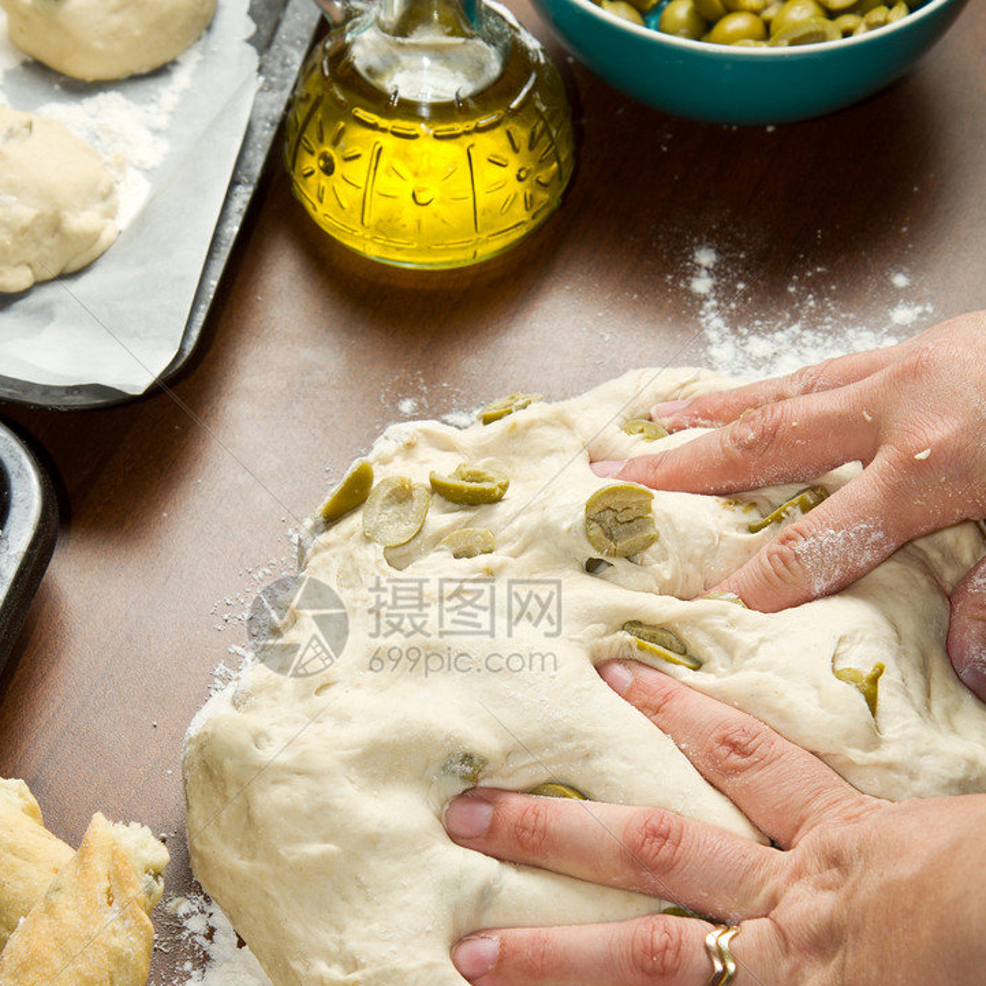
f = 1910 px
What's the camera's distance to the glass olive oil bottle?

56.8 cm

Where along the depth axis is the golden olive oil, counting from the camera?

57.4 cm

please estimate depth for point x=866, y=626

48.1 cm

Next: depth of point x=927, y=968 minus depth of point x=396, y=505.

-9.3 cm

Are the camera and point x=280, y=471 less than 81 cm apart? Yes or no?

Yes

